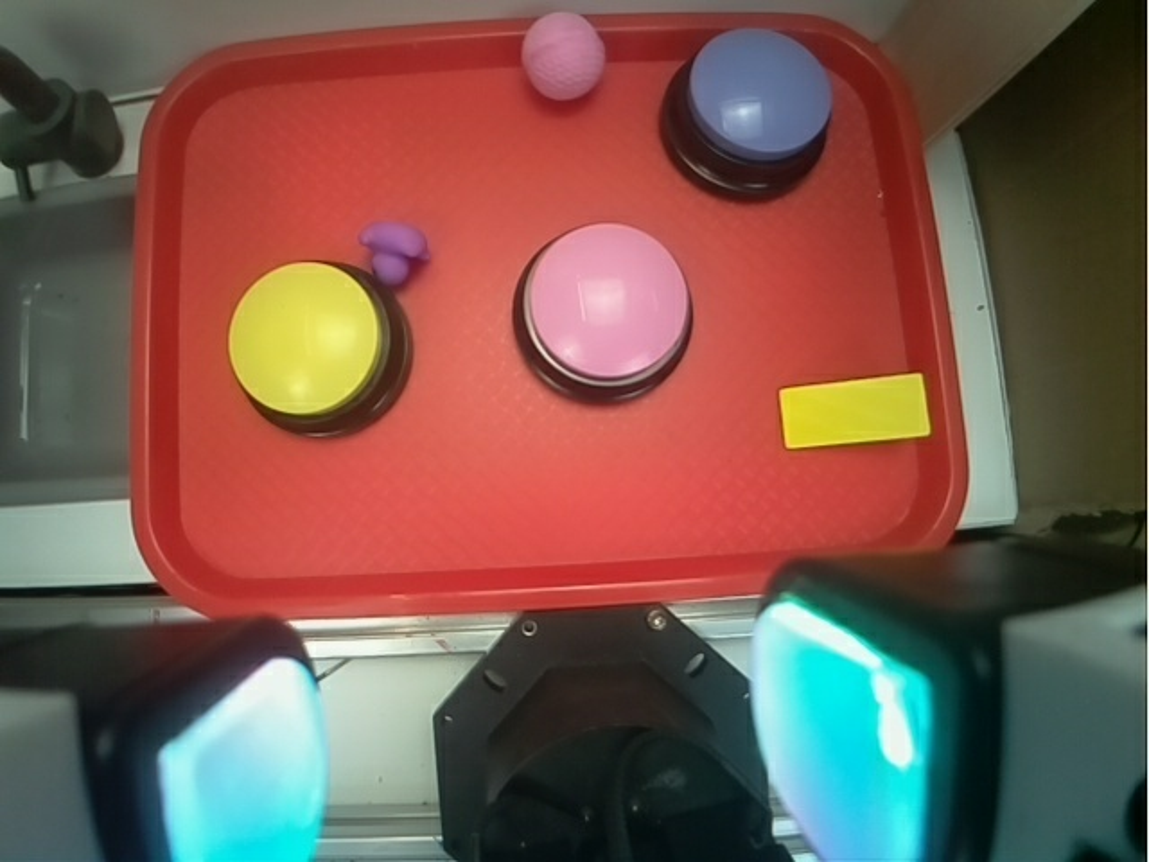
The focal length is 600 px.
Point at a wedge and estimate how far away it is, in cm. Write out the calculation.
Pixel: (857, 410)
Edges: (782, 419), (927, 404)
Apparent size = √((927 − 782)² + (419 − 404)²) = 146 px
Actual size ≈ 6.7 cm
Distance = focal length × actual size ÷ apparent size = 600 × 6.7 ÷ 146 = 27.5 cm
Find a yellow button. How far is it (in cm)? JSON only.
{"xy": [309, 343], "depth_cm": 26.2}
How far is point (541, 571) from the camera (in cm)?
28.8
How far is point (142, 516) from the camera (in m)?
0.277
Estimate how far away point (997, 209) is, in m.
0.303
